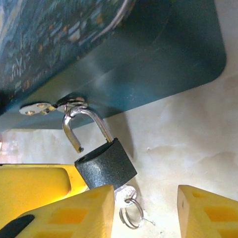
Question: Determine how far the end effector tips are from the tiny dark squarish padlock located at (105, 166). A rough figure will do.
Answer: About 4 cm straight-line.

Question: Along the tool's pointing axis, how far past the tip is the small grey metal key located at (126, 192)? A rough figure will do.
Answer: Still 4 cm.

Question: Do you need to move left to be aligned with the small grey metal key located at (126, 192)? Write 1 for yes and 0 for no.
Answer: 1

